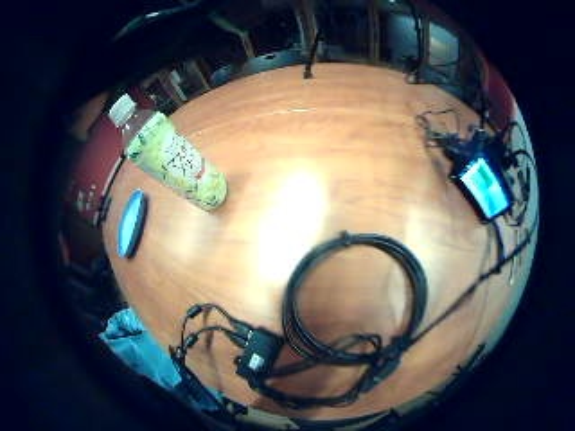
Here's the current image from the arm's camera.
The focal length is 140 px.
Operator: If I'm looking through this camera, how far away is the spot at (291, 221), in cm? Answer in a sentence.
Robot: The spot at (291, 221) sits about 16.6 centimeters away.
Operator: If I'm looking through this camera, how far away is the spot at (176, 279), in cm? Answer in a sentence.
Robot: The spot at (176, 279) sits about 16.6 centimeters away.
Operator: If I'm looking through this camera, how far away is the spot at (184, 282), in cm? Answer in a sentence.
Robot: The spot at (184, 282) sits about 16.1 centimeters away.
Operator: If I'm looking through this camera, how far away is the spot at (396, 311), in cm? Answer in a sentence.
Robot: The spot at (396, 311) sits about 9.7 centimeters away.
